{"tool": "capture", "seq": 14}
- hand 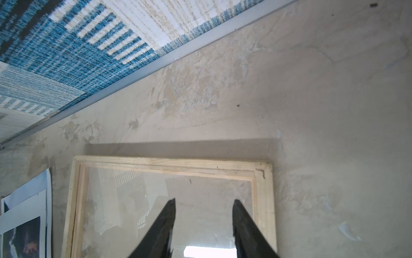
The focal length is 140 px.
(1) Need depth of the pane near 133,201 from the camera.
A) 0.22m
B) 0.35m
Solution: A
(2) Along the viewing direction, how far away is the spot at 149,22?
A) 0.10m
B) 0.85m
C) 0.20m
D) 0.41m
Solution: C
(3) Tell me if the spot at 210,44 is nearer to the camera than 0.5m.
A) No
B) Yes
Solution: B
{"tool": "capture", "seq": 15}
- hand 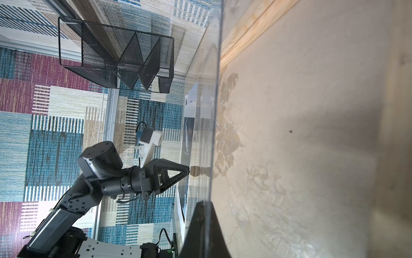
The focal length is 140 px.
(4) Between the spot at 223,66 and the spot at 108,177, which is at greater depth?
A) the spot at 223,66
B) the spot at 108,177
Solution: B
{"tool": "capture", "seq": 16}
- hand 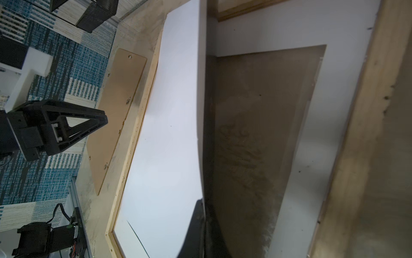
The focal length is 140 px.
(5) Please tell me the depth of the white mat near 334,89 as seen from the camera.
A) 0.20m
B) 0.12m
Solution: B
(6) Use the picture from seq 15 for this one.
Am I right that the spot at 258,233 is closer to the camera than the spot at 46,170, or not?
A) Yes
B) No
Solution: A
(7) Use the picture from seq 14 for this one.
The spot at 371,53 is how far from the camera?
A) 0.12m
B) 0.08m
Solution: A
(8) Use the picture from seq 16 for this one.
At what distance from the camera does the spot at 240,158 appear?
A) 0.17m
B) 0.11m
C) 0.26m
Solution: A
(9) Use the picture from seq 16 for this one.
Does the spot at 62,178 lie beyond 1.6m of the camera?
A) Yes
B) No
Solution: B
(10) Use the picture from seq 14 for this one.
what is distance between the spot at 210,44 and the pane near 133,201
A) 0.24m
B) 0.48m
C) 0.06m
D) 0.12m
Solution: A
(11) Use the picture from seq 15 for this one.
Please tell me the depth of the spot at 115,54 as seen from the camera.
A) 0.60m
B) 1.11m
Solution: A
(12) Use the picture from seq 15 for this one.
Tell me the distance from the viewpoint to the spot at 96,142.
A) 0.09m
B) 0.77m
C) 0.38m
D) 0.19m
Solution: B
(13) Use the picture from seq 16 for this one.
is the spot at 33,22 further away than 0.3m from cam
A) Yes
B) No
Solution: A
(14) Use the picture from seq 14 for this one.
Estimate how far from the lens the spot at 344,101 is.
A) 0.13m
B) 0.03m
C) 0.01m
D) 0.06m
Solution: A
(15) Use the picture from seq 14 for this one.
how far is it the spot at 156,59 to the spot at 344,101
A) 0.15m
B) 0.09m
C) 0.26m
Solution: C
